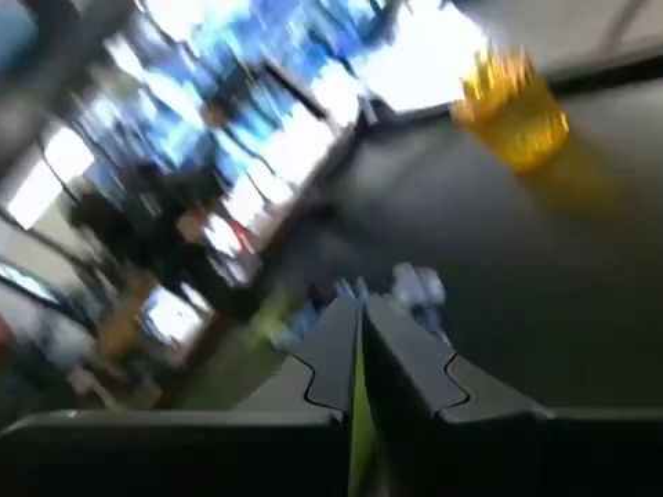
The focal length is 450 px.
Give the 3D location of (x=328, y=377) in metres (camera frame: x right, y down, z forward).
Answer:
(-0.001, 0.019, 0.067)

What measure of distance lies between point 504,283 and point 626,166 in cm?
10.2

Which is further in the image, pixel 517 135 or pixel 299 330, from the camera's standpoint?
pixel 299 330

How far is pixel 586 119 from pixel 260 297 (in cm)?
37.5

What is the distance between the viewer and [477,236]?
13.13 inches

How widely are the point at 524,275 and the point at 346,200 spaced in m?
0.268

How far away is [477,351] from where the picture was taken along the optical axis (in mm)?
277

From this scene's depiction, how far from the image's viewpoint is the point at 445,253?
13.70 inches

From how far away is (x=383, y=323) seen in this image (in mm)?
89

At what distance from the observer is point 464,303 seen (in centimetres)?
30.6

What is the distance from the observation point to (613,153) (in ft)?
0.946

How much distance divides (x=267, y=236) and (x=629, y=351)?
0.484 meters

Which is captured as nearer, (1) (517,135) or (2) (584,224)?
(2) (584,224)

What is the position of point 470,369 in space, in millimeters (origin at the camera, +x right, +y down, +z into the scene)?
(22, 19, 71)

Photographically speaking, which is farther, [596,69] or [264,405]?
[596,69]

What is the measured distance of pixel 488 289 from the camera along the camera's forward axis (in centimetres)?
29.9

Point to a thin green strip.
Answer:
(358, 416)

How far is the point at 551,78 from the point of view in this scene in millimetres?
374
